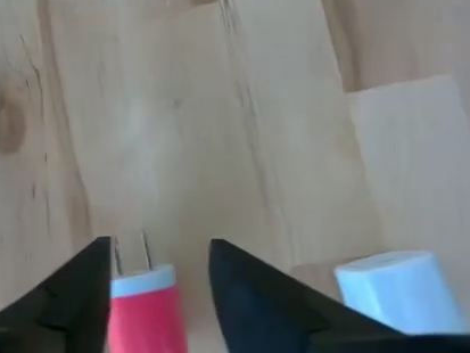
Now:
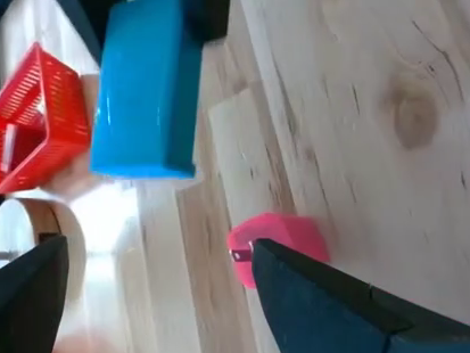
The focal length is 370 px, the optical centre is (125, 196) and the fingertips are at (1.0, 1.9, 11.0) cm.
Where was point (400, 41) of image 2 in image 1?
[9, 50]
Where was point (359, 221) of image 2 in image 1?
out of view
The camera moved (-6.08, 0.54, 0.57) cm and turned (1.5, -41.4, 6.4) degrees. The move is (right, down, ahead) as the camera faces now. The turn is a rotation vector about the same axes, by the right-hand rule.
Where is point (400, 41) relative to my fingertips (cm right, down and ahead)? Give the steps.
Same point in image 1: (9, 50)
Lens distortion: small
With the camera's turn undone = (9, 50) rotated by (-1.5, 41.4, -6.4) degrees = (273, 56)
Parallax in x = 273 − 400 = -127 px
Pixels from centre = 273 − 125 = 148 px
Depth = (focal length × move right − pixels from centre × move ahead) ÷ parallax = (370 × (-6.08) − 148 × 0.57) ÷ (-127) = (-2249.6 − 84.36) ÷ (-127) = -2333.96 ÷ (-127) = 18.4 cm
Right of the camera ≈ 13.9 cm
Down from the camera ≈ -7.8 cm
From the fingertips = (right, down, depth) − fingertips = (13.9, -7.8, 18.4) − (1.0, 1.9, 11.0) = (12.9, -9.7, 7.4) cm
Between the fingers? no
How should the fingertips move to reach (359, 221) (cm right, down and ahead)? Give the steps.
Same point in image 1: out of view, so can't triangulate
Depth ≈ 18.6 cm
Right of the camera = (x − centre x) × depth ÷ focal length = (359 − 125) × 18.6 ÷ 370 = 11.8 cm
Down from the camera = (y − centre y) × depth ÷ focal length = (221 − 196) × 18.6 ÷ 370 = 1.3 cm
From the fingertips = (right, down, depth) − fingertips = (11.8, 1.3, 18.6) − (1.0, 1.9, 11.0) = (10.8, -0.6, 7.6) cm
Between the fingers? no
